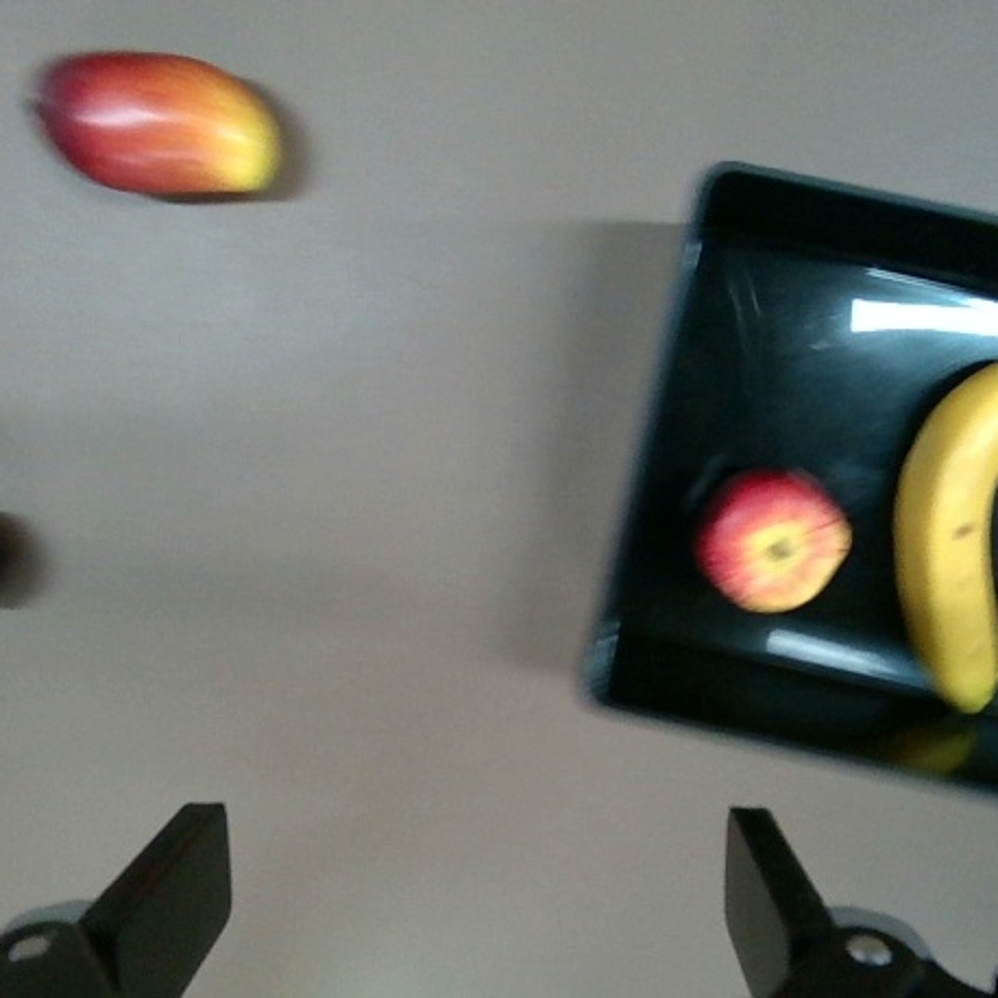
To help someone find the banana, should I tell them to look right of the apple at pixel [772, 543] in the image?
Yes.
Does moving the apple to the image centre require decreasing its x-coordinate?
Yes.
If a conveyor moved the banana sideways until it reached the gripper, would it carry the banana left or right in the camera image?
Left.
